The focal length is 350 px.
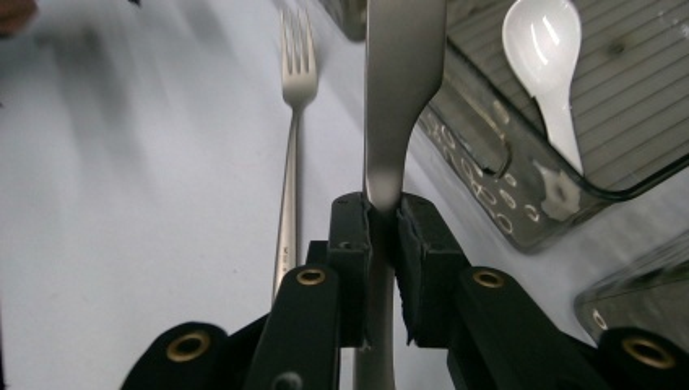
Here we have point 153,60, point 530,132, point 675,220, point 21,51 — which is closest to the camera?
point 530,132

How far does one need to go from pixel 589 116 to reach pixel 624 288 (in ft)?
0.354

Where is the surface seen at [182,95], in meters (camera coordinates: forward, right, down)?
(0.249, -0.114, -0.071)

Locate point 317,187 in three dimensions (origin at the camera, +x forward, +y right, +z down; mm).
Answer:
(204, -15, -4)

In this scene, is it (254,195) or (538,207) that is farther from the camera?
(254,195)

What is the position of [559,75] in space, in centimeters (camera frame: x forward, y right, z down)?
(19.4, 12.0, -6.6)

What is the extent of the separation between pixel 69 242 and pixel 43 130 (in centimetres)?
10.0

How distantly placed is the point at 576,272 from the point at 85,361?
25.3cm

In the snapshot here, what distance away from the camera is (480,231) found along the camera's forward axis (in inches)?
7.10

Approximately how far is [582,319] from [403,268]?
12.2 centimetres

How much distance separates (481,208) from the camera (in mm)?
185

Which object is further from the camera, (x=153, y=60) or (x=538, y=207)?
(x=153, y=60)

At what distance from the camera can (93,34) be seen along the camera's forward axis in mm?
289

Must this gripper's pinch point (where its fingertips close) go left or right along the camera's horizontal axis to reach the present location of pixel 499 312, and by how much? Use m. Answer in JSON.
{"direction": "right", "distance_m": 0.017}

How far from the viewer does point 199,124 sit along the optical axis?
0.775 ft

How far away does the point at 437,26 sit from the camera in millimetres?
81

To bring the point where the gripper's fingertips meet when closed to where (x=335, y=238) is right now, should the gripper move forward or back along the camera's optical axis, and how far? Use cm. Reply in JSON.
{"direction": "back", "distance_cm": 3.6}

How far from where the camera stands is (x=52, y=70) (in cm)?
27.9

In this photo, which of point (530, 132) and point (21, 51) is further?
point (21, 51)

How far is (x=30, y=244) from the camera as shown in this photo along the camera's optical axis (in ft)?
0.718

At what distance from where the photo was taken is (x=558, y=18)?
0.654 feet

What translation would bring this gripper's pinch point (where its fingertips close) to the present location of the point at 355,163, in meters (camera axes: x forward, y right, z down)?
(0.094, -0.002, -0.025)

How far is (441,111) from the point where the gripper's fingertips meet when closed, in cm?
8.9

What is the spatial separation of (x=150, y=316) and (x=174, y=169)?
0.291ft

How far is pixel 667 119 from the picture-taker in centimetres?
19.0

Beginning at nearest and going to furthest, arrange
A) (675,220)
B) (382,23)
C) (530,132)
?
(382,23) < (530,132) < (675,220)

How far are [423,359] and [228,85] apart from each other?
209 millimetres
